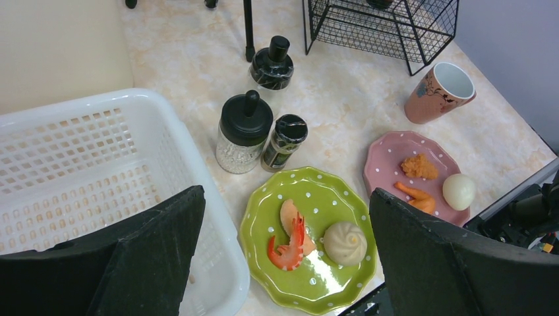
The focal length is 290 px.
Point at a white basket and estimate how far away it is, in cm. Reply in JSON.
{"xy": [99, 155], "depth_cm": 34.6}
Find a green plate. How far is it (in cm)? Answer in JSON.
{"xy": [319, 288], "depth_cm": 36.8}
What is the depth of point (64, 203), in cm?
34.0
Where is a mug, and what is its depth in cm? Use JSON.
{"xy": [441, 87], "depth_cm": 46.7}
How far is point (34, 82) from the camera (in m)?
0.308
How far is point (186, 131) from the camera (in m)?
0.313
